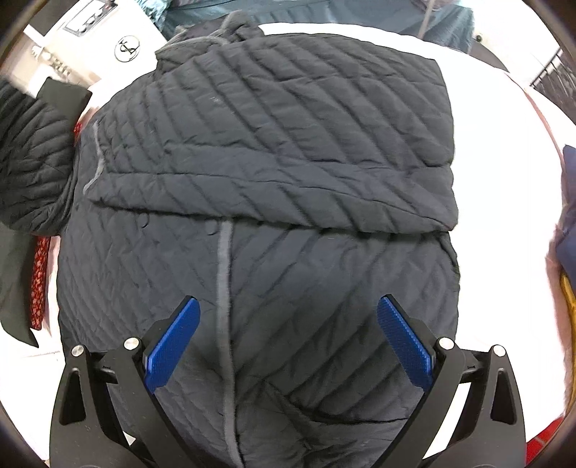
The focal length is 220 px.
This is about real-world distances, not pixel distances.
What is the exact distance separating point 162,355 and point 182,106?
244mm

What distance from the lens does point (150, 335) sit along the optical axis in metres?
0.072

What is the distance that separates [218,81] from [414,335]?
10.77 inches

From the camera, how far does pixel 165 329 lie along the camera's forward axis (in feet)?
0.257

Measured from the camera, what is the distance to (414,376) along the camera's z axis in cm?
6.4

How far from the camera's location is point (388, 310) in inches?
3.94

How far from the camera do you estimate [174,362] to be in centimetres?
7.5

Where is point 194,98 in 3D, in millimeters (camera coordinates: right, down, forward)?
(-103, -153, 198)

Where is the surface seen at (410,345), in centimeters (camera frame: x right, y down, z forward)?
(5.1, 4.6, 7.3)

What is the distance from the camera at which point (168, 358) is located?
0.071 m

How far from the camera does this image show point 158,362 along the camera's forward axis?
0.062 meters

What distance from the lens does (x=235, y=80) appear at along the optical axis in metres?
0.190

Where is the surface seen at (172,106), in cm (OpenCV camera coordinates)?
(-13.4, -15.1, 20.2)

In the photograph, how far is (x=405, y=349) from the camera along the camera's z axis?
0.077m
